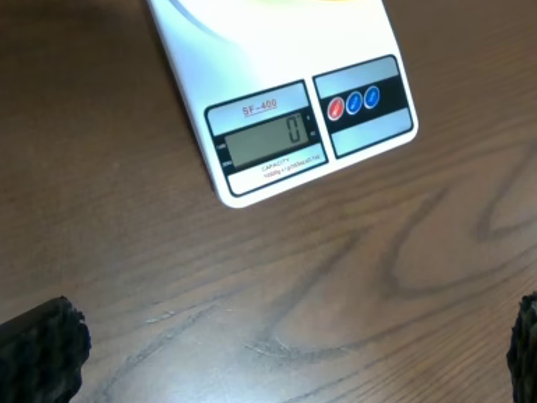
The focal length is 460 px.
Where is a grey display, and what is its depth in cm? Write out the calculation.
Location: (278, 135)
Opposite edges: (230, 151), (304, 127)
Size in the image = √((304 - 230)² + (151 - 127)²) = 78 px
Physical size ≈ 5.0 cm
Distance = focal length × physical size / size in the image = 460 × 5.0 / 78 = 29.5 cm
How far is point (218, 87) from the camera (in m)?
0.263
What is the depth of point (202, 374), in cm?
26.5
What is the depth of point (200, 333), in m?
0.267
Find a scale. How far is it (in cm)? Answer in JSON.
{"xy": [288, 67], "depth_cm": 28.1}
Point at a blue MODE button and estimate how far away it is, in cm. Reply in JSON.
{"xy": [371, 95], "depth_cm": 30.7}
